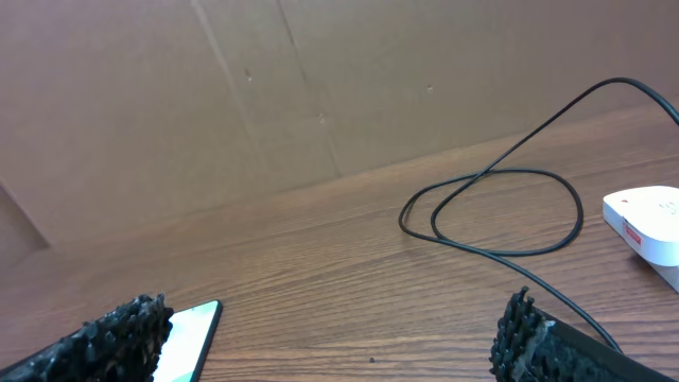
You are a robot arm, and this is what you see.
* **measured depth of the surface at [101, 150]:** 73 cm
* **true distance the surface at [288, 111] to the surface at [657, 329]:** 55 cm
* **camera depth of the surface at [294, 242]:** 51 cm
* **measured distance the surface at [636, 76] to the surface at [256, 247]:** 62 cm
